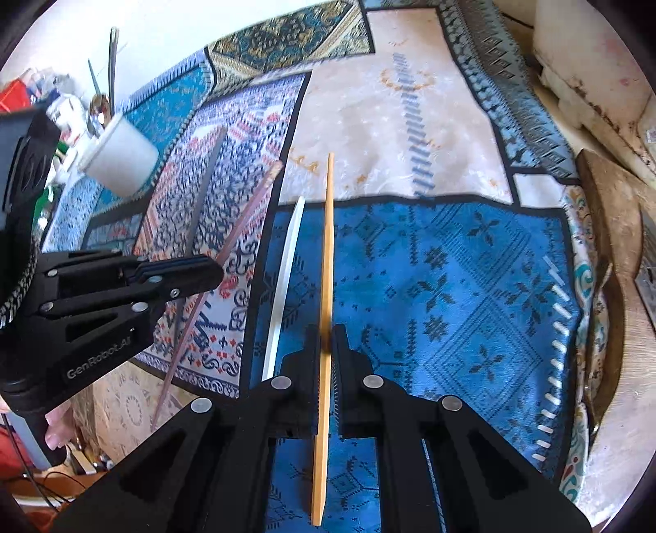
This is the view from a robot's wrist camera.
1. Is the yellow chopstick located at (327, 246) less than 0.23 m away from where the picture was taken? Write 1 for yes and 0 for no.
1
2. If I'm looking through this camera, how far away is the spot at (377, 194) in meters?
0.150 m.
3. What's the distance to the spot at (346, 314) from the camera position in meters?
0.135 m.
